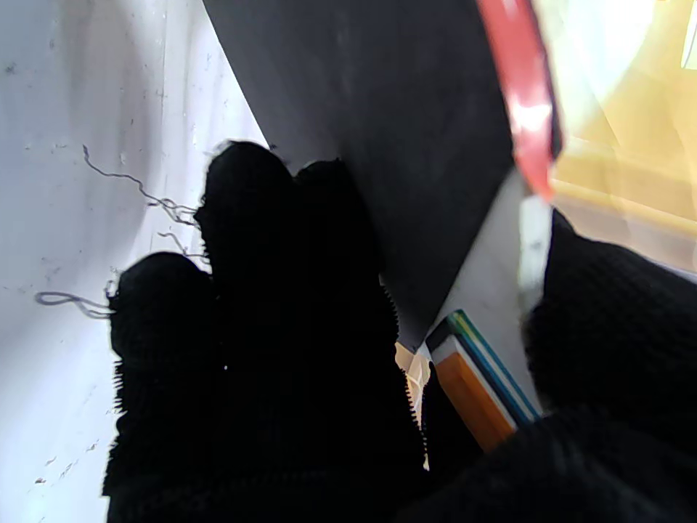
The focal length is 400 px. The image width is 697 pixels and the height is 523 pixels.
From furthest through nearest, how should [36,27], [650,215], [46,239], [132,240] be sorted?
1. [650,215]
2. [132,240]
3. [46,239]
4. [36,27]

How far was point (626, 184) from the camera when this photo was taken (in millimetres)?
488

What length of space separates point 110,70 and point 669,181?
0.597 meters

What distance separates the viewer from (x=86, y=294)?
19.3 centimetres

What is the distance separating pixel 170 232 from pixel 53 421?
0.111 m

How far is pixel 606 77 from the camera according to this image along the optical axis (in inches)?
20.18

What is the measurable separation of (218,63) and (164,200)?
0.273ft

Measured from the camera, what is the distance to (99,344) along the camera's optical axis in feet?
0.703

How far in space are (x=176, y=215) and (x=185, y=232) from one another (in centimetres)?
1.8

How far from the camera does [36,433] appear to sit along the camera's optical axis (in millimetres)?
193

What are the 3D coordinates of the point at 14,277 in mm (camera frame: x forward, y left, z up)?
(156, 125, -6)

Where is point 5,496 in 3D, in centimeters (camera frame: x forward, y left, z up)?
(18.8, 15.7, -10.8)

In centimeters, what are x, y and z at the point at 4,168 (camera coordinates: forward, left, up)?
(13.9, 11.5, 3.1)

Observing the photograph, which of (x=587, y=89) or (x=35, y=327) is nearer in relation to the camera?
(x=35, y=327)

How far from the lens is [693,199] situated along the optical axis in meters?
0.473

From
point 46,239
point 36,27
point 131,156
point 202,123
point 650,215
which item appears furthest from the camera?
point 650,215

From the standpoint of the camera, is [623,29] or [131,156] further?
[623,29]

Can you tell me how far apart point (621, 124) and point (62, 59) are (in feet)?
1.943

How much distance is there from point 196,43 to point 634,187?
20.64 inches

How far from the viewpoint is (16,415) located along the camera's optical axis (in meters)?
0.178

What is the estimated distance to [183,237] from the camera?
254mm

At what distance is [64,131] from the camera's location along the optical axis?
155mm

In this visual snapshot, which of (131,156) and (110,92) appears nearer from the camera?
(110,92)
